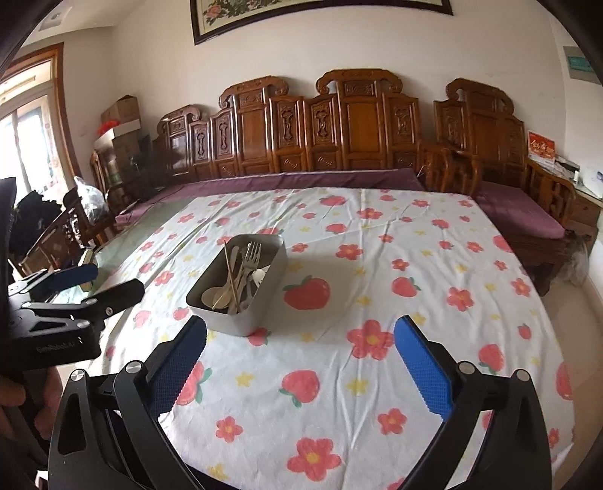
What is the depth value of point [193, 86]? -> That's 130.4 centimeters.
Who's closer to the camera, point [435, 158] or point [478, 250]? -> Point [478, 250] is in front.
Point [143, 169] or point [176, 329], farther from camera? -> Point [143, 169] is further.
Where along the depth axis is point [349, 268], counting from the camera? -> Around 43.5 centimeters.
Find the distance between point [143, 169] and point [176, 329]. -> Estimated: 179.5 centimeters.
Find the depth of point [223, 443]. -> That's 19.9 centimeters.
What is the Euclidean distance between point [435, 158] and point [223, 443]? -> 112.2 centimeters
